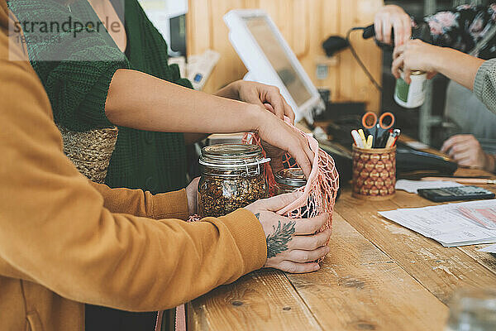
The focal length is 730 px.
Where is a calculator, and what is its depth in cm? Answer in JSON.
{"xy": [455, 194], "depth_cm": 156.3}
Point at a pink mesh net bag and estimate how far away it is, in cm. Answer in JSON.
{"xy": [313, 187], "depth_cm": 120.7}
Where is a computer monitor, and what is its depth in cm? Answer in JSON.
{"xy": [272, 60], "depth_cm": 218.1}
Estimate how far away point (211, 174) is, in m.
1.236
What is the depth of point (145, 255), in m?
1.044
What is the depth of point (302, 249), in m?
1.193
